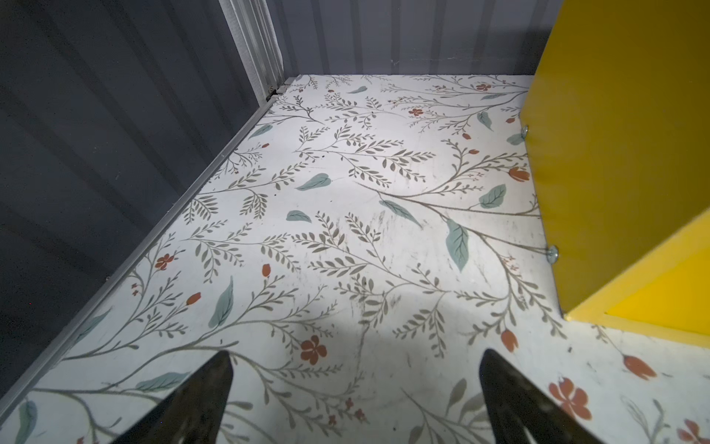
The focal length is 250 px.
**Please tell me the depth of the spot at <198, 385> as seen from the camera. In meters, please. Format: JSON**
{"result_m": 0.075}

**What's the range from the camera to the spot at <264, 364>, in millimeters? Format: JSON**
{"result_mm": 140}

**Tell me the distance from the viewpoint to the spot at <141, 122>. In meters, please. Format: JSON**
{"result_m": 0.260}

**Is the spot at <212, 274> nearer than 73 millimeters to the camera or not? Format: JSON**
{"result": false}

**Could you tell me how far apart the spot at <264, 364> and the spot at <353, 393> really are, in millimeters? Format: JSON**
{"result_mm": 52}

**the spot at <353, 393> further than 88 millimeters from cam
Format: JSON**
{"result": true}

